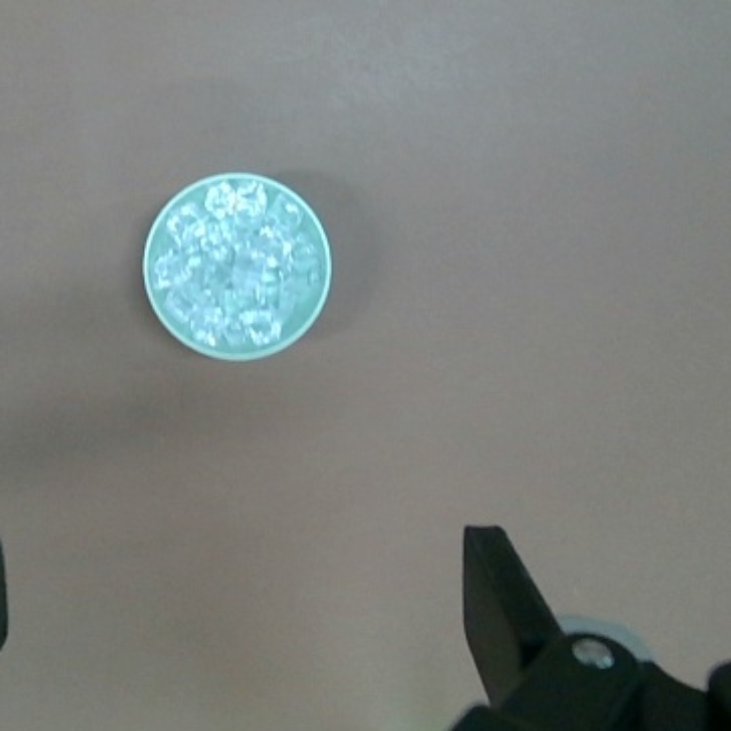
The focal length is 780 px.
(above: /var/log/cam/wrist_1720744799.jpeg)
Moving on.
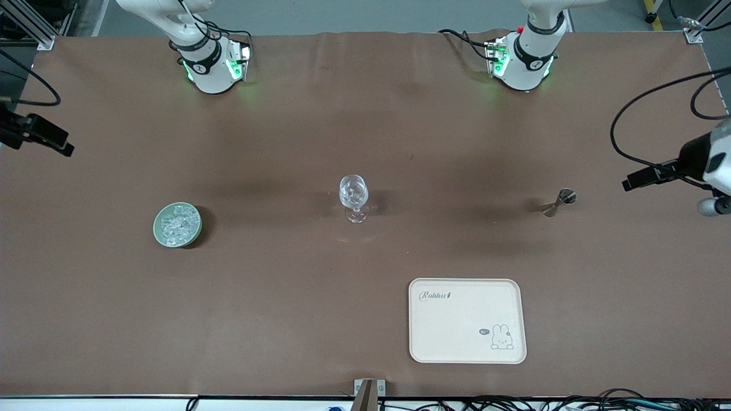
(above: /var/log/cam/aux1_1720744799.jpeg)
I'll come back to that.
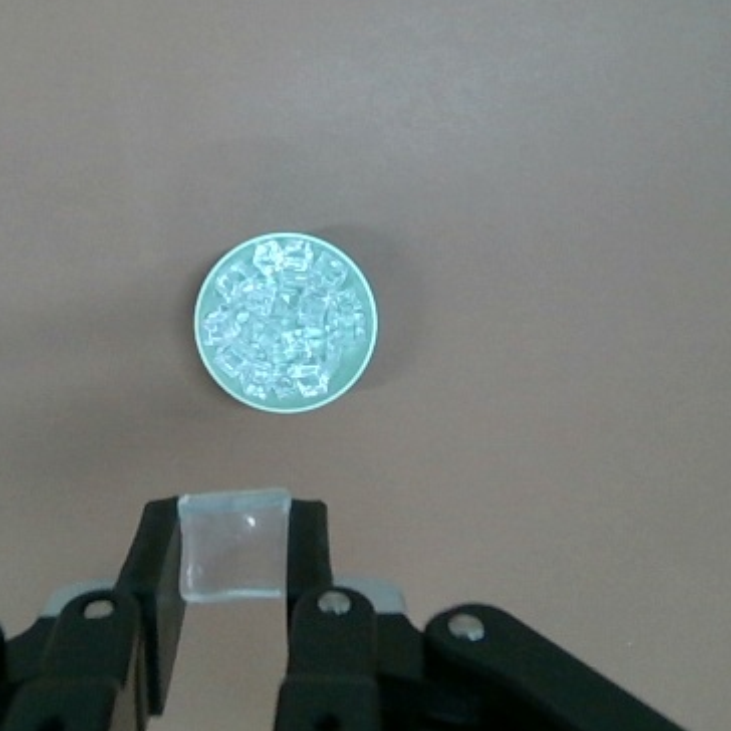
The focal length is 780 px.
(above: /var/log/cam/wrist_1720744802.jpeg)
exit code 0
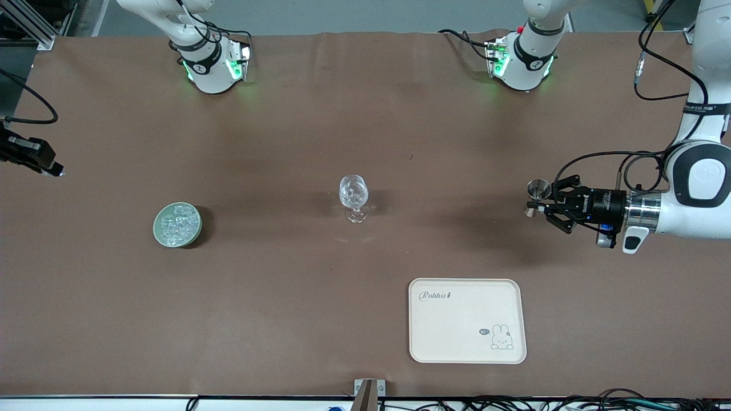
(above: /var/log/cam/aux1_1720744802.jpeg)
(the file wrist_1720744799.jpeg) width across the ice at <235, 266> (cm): 11.5
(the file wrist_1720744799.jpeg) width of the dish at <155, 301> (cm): 13.6
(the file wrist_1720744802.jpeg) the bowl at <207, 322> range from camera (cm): 58.1
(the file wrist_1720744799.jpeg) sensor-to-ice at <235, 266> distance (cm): 57.6
